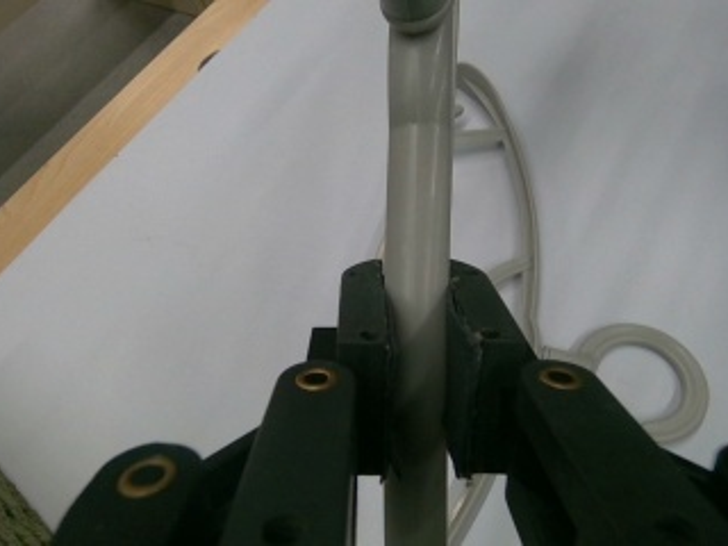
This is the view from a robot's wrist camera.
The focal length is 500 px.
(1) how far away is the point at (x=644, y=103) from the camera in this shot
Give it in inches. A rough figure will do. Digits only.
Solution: 14
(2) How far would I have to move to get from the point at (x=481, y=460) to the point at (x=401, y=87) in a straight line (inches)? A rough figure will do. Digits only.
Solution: 3
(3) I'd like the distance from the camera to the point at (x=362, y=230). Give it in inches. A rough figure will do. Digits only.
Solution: 13
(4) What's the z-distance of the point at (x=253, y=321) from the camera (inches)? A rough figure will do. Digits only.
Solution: 13
